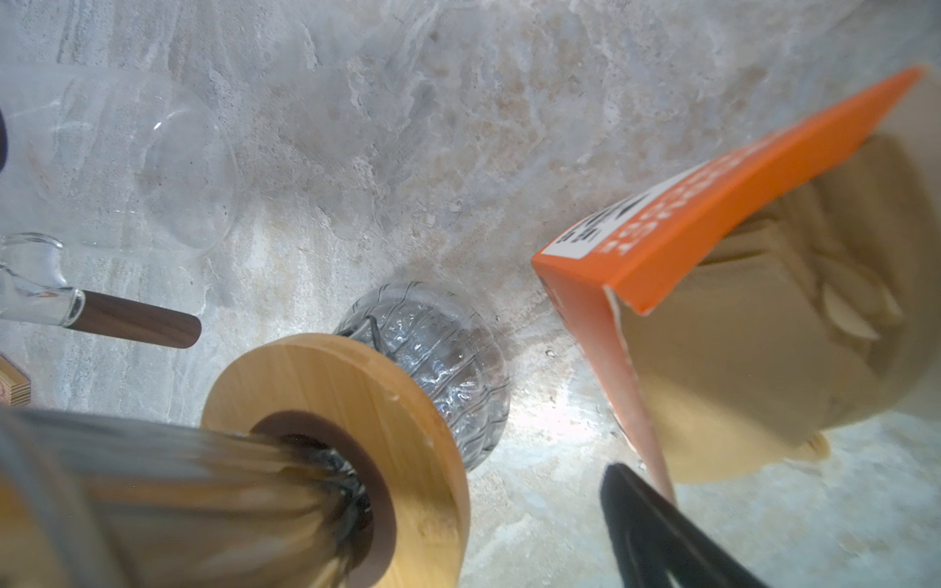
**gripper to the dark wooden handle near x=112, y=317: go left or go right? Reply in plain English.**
The side of the gripper that the dark wooden handle near x=112, y=317 is on is the left.

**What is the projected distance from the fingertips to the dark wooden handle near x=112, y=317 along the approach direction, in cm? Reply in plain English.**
Along where the gripper points, the separation between its tips and the dark wooden handle near x=112, y=317 is 9.9 cm.

